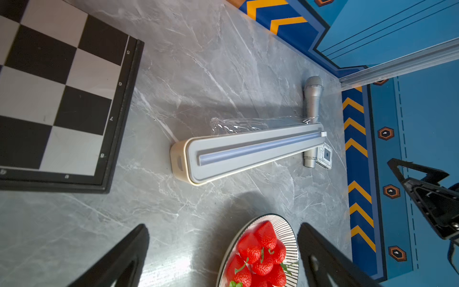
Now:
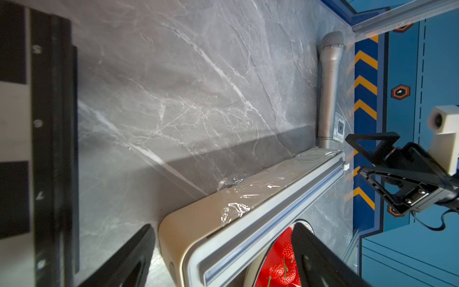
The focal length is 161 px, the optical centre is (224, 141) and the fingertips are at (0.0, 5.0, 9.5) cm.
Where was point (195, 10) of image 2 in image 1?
[208, 50]
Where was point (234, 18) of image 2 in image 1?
[234, 58]
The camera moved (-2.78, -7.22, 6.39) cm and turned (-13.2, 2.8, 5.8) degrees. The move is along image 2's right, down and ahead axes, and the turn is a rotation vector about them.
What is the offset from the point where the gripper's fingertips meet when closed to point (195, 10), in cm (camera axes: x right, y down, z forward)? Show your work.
Match in image 1: (208, 50)
Lens distortion: small, but non-square pixels can throw off triangulation
Depth: about 17.6 cm
Right of the camera: about -3.2 cm
Down from the camera: about -13.4 cm
Offset = (right, down, depth) - fingertips = (-3.2, -13.4, 17.6) - (0.0, 5.0, 9.5) = (-3.2, -18.4, 8.1) cm
Between the fingers? no
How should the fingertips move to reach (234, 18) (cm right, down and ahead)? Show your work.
Match in image 1: (234, 58)
Lens distortion: small
With the camera's turn undone = (234, 58) rotated by (13.2, -2.8, -5.8) degrees = (215, 3)
Disparity in x = 215 - 234 = -19 px
Pixels from centre = 215 - 224 = -9 px
Depth = (focal length * move right - pixels from centre * move ahead) / disparity = (161 * (-2.78) - (-9) * 6.39) / (-19) = (-447.58 - (-57.51)) / (-19) = -390.07 / (-19) = 20.5 cm
Right of the camera: about 1.3 cm
Down from the camera: about -14.6 cm
Offset = (right, down, depth) - fingertips = (1.3, -14.6, 20.5) - (0.0, 5.0, 9.5) = (1.3, -19.6, 11.0) cm
Between the fingers? no
